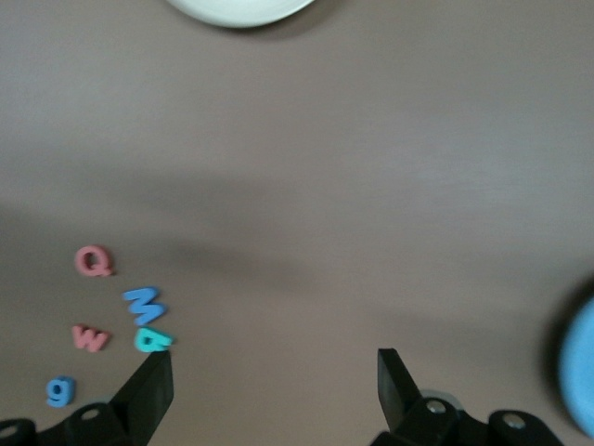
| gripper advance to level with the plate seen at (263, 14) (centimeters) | 18 |
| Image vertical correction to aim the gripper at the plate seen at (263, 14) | up |
